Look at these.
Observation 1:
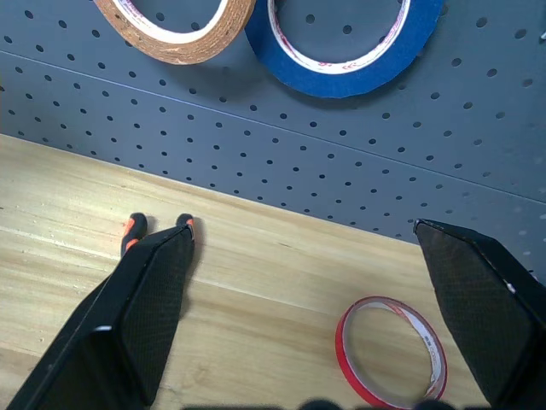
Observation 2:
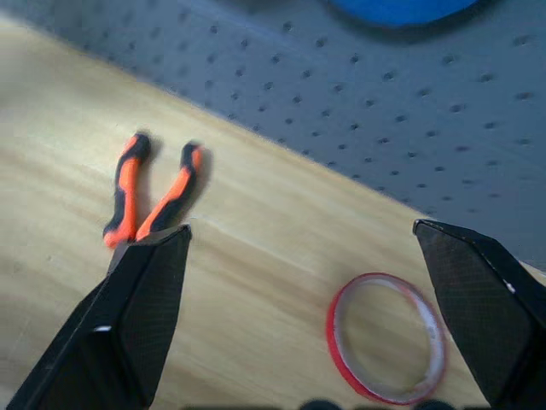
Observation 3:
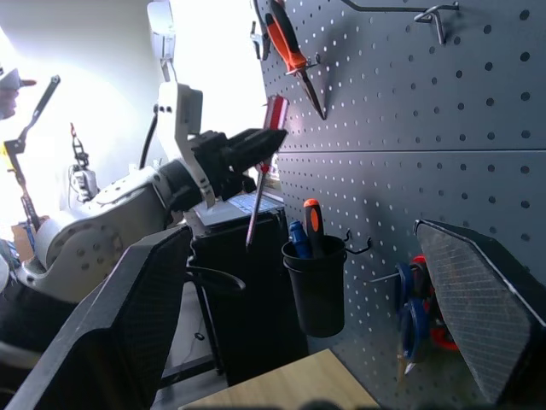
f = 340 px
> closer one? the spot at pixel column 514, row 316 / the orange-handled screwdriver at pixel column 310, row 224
The spot at pixel column 514, row 316.
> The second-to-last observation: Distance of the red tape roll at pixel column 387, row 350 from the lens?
Approx. 227 mm.
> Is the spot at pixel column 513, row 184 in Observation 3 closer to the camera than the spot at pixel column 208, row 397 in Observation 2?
Nope.
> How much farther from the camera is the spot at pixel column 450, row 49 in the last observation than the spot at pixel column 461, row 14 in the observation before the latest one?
74 mm.
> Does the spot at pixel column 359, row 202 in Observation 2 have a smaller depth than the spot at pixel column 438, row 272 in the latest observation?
Nope.
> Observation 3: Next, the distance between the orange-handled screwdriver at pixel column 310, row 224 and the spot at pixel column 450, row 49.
Approx. 268 mm.
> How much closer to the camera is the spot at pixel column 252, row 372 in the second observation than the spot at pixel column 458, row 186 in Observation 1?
95 mm.
